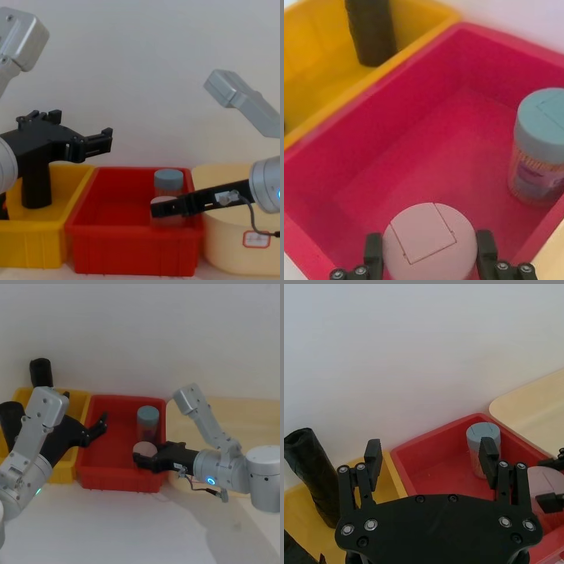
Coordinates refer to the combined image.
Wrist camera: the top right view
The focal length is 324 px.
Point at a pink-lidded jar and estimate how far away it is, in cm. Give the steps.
Location: (428, 270)
Edges: (383, 253), (477, 253)
Apparent size = 477 - 383 = 94 px
Actual size ≈ 4.3 cm
Depth = focal length · actual size / apparent size = 324 · 4.3 / 94 = 14.8 cm
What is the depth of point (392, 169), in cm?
29.9
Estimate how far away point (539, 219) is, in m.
0.252
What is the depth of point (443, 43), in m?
0.287
